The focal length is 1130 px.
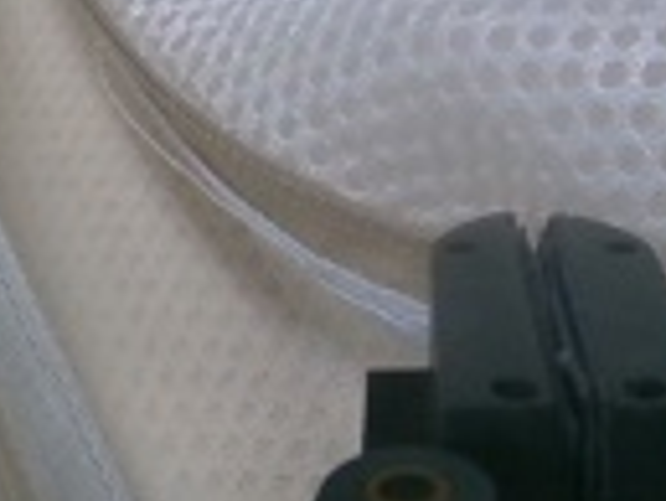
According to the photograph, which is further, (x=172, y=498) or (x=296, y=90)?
(x=296, y=90)

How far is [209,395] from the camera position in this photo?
0.374ft

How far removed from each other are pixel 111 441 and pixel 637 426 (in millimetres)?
58

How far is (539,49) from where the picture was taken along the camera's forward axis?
11.4 centimetres

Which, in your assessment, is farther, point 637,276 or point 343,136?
point 343,136

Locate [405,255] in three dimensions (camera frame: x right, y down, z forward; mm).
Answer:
(8, 1, 114)

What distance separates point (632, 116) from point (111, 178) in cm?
7.3

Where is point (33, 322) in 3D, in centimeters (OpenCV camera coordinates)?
(-3.3, 0.8, 12.9)

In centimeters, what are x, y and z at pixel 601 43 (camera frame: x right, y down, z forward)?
(2.7, -2.1, 11.1)

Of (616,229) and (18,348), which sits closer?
(616,229)

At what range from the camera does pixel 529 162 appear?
0.357ft

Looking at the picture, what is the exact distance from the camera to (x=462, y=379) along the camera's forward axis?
0.080 meters

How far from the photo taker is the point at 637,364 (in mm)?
80

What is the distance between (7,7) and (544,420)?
12.8cm

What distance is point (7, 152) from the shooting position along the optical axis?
0.162m

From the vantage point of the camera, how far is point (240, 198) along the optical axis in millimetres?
134

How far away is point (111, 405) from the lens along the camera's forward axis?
118 millimetres

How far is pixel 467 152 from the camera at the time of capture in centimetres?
11.4

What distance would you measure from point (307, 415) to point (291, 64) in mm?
47

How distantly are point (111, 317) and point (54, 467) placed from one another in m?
0.023
